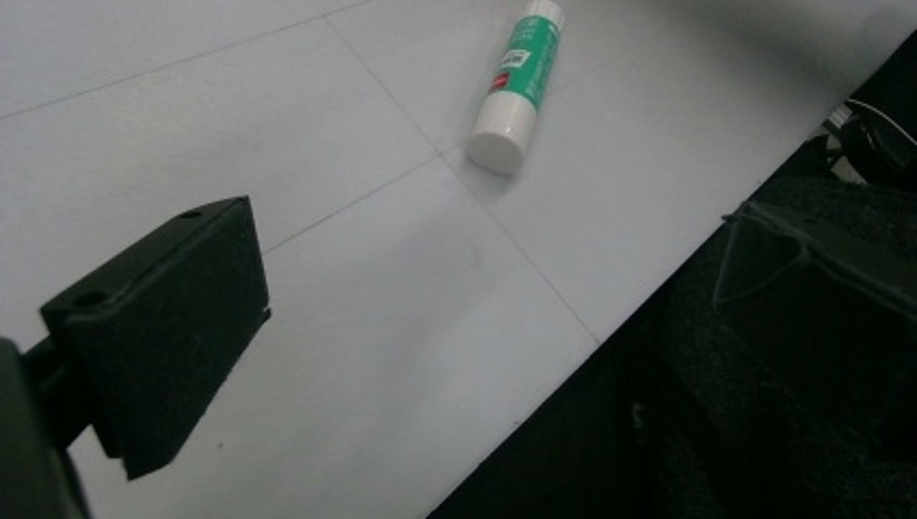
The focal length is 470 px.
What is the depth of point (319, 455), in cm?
15.1
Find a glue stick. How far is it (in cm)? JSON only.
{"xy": [500, 135], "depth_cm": 19.5}
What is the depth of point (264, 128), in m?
0.193
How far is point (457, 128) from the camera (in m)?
0.220
